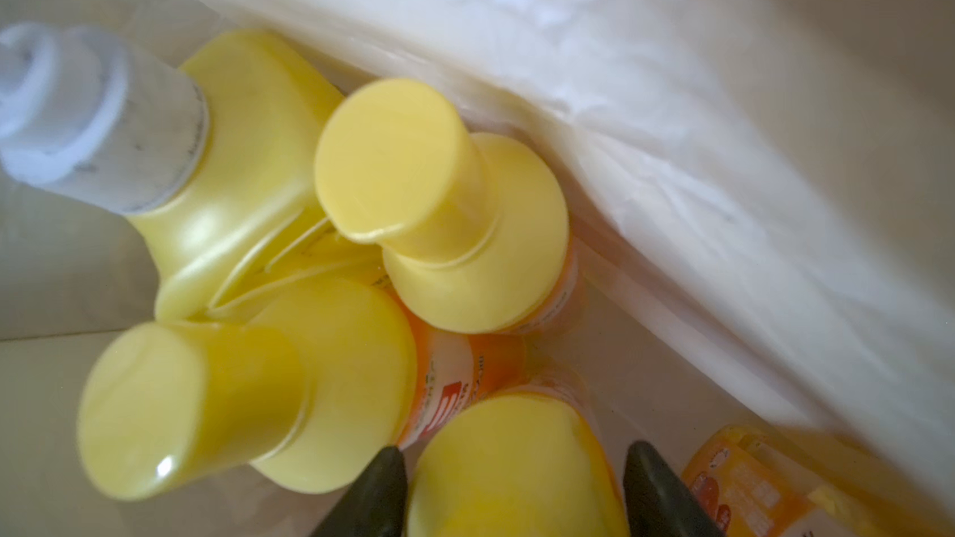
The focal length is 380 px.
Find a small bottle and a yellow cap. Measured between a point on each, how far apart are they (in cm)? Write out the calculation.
Small bottle: at (288, 393), depth ≈ 8.0 cm
Yellow cap: at (194, 393), depth ≈ 6.4 cm
Gap in the image plane ≈ 0.9 cm
Depth gap = 8.0 − 6.4 = 1.6 cm
Straight-line distance = √(gap in the image plane² + depth gap²) = √(0.9² + 1.6²) = 1.8 cm
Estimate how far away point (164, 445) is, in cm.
6.4
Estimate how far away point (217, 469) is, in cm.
7.1
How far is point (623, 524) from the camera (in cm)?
8.2
